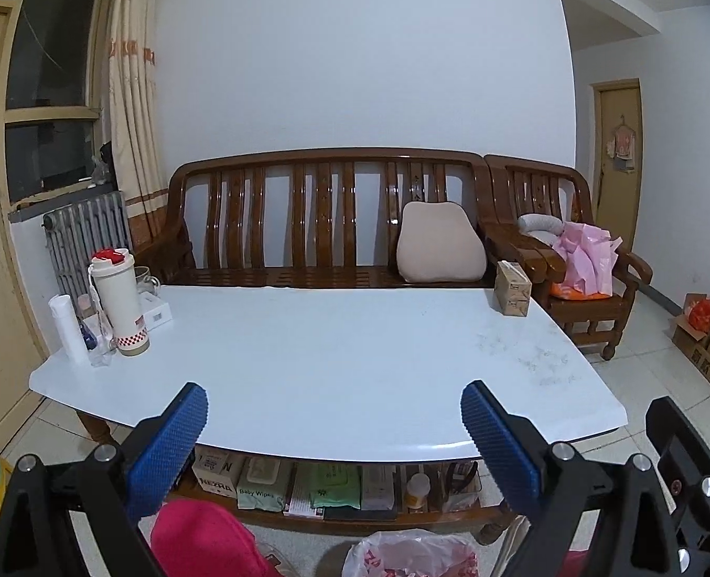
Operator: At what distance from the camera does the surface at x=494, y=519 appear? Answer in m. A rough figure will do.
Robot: approximately 0.53 metres
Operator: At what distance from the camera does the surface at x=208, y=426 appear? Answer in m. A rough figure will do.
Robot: approximately 0.37 metres
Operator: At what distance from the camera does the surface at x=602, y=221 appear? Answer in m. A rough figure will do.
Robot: approximately 2.67 metres
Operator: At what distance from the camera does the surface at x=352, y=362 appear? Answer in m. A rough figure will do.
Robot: approximately 0.51 metres
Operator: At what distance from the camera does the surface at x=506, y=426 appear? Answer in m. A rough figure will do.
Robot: approximately 0.08 metres
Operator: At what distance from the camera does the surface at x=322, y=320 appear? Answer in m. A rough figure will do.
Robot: approximately 0.63 metres
